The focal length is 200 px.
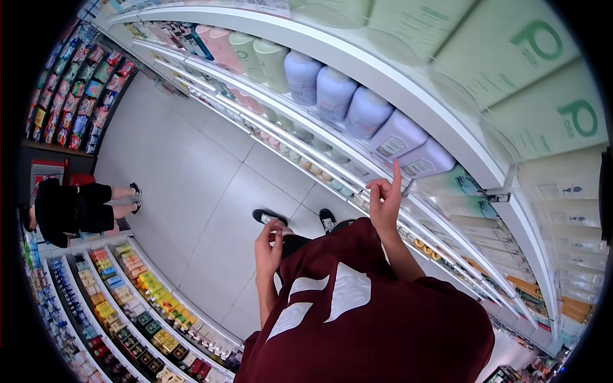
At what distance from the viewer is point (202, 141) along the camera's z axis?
1.452 m

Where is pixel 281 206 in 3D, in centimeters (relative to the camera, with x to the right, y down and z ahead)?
(-26.2, 8.4, 147.4)

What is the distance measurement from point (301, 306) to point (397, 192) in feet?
0.939

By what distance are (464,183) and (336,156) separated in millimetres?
496

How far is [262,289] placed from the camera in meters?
0.421

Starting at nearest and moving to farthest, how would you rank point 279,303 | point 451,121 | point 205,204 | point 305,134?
point 451,121 → point 279,303 → point 305,134 → point 205,204

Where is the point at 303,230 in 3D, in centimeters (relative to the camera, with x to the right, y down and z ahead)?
(-9.0, 26.2, 145.5)

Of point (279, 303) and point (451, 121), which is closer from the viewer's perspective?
point (451, 121)

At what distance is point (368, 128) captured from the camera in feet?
1.211

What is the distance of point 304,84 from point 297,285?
410 mm

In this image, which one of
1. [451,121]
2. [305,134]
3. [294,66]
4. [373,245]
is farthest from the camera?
[305,134]

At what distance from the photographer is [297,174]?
149.6 centimetres

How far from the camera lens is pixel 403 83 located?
0.486 feet

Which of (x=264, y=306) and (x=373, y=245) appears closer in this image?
(x=264, y=306)

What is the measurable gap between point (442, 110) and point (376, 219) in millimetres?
283

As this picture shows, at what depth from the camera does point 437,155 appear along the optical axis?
292 mm

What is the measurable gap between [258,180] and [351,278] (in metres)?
1.317

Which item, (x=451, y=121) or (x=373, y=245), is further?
(x=373, y=245)

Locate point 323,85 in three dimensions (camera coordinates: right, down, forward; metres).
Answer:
(0.014, -0.211, 0.332)

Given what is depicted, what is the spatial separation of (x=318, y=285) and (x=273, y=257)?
145mm

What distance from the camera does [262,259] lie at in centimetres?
43.5

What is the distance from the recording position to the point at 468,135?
0.482 ft

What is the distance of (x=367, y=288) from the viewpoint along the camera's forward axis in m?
0.267
